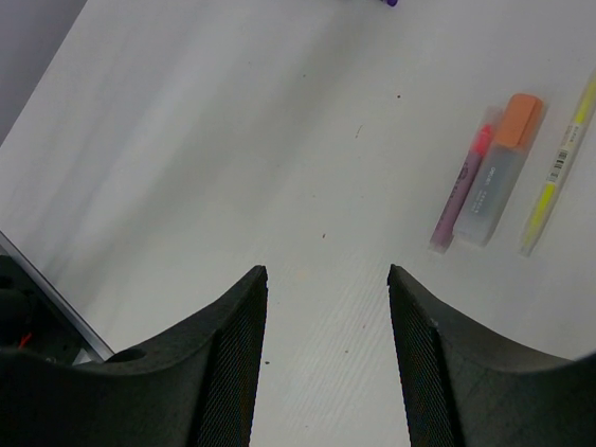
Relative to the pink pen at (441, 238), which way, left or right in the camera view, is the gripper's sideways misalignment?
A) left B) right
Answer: A
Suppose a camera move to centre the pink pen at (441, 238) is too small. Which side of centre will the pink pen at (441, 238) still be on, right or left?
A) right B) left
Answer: A
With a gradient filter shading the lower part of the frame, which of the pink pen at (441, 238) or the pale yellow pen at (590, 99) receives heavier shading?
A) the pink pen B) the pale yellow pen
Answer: A
